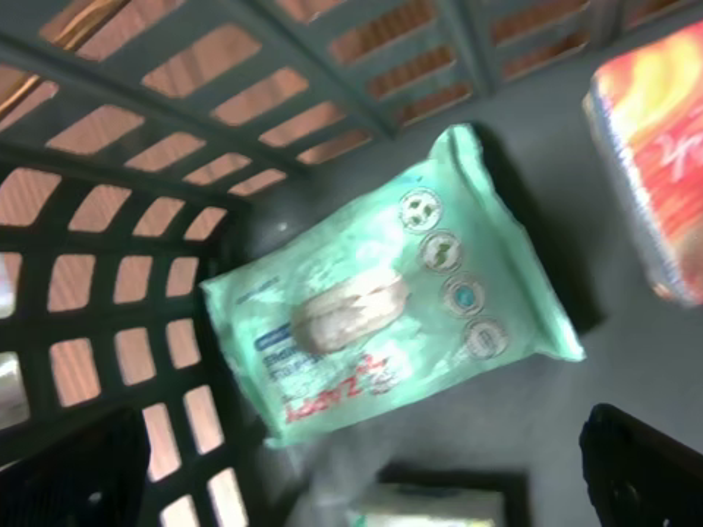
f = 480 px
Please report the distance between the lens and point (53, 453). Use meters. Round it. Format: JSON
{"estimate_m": 0.07}

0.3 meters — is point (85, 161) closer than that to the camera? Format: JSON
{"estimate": true}

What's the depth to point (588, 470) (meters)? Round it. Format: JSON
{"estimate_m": 0.09}

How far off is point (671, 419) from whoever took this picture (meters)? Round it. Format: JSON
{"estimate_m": 0.15}

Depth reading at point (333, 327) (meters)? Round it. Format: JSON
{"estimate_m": 0.17}

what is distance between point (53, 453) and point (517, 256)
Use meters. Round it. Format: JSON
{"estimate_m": 0.13}

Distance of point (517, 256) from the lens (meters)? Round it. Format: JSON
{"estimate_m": 0.15}

